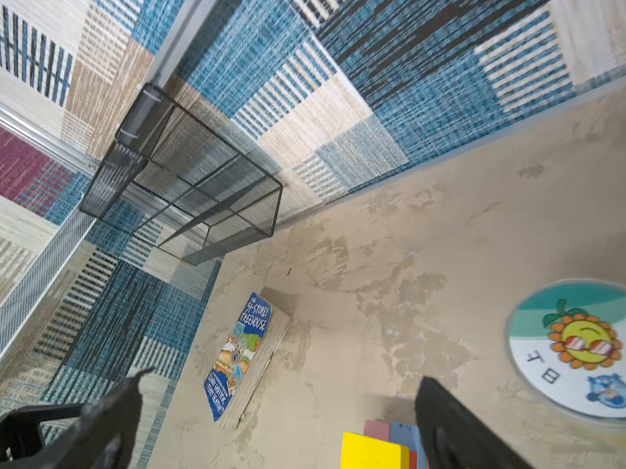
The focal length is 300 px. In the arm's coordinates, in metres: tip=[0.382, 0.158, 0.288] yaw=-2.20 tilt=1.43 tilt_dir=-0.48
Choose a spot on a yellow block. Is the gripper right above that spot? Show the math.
Yellow block: pixel (375, 459)
Where the gripper would land: below the picture
Gap right in the picture ≈ -0.094 m
Gap up in the picture ≈ 0.042 m
Picture right, in the arm's axes = (cos(yaw), sin(yaw)) = (cos(-2.20), sin(-2.20)) = (-0.589, -0.808)
Picture up, in the arm's axes = (-sin(yaw), cos(yaw)) = (0.808, -0.589)
Move = gap right * picture right + gap up * picture up = -0.094 * (-0.589, -0.808) + 0.042 * (0.808, -0.589) = (0.089, 0.051) m
Target = tip + move = (0.382, 0.158) + (0.089, 0.051) = (0.471, 0.209) m
Distance to move = sqrt(0.089^2 + 0.051^2) = 0.103 m
Lined up (within 0.02 m)? 0.103 >= 0.02, so no
